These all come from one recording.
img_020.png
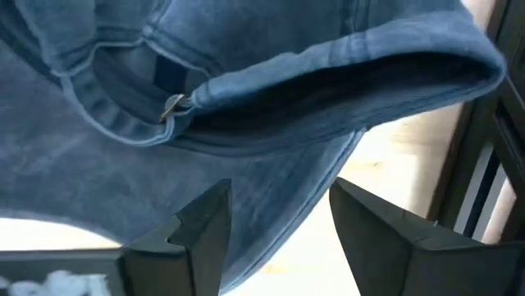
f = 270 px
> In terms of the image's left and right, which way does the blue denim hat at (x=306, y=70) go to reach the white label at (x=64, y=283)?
left
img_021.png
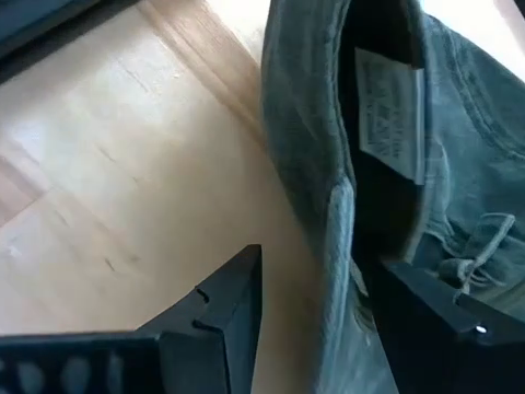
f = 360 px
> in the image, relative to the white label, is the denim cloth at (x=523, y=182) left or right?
right
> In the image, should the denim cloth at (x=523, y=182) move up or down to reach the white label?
up
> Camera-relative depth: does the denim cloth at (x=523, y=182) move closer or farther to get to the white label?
closer
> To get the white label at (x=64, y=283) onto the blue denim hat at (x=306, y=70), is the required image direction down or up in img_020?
up
